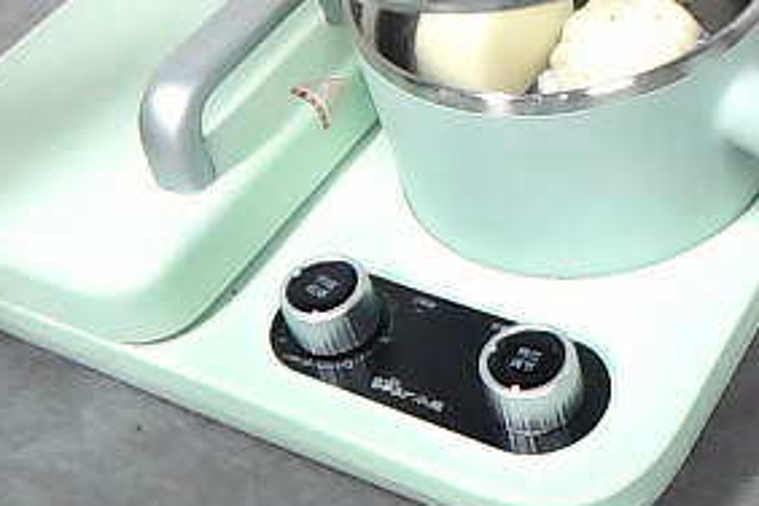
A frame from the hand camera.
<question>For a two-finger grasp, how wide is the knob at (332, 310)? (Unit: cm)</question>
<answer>3.4 cm</answer>
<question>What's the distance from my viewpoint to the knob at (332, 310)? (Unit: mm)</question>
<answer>426 mm</answer>
